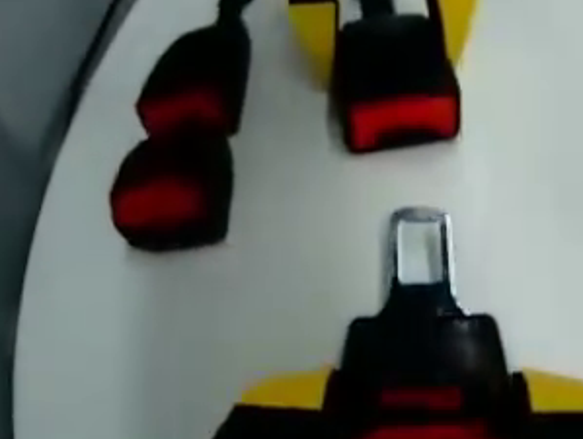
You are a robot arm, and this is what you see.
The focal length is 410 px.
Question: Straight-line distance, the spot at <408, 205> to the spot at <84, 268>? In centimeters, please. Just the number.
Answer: 16.0

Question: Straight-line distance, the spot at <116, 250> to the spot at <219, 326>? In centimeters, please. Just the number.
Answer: 7.0

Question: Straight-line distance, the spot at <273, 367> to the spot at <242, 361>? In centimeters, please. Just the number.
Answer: 1.3

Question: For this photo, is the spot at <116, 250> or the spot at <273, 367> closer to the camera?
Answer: spot at <273, 367>

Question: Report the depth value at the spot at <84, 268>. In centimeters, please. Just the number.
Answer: 19.1

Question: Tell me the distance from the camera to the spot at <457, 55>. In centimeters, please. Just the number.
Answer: 17.1

